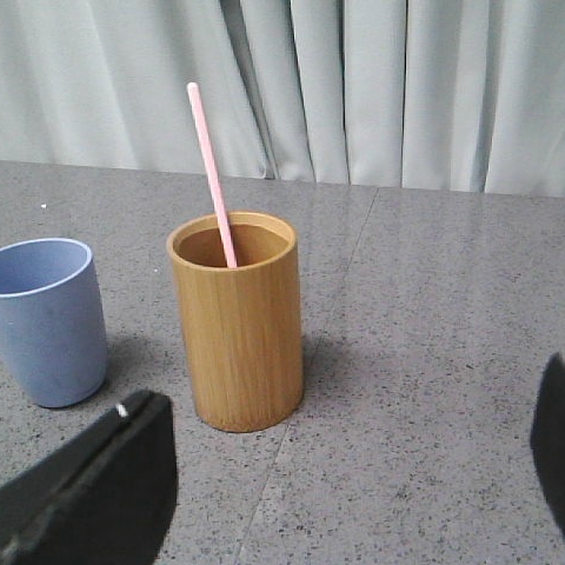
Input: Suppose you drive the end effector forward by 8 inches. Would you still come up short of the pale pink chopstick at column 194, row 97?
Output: Yes
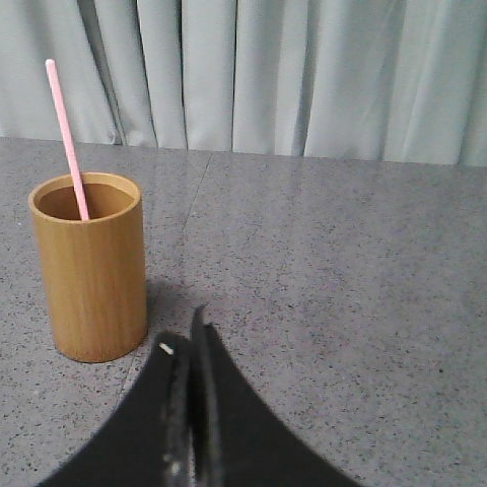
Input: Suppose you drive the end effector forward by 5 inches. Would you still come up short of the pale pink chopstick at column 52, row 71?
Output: Yes
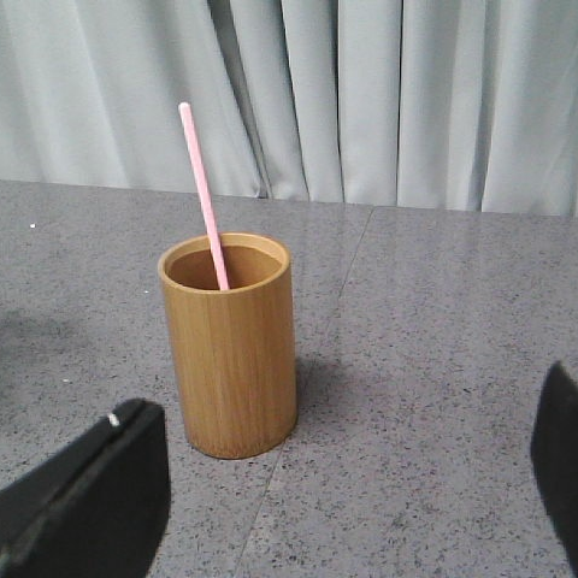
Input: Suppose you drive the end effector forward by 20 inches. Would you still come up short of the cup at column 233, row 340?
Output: No
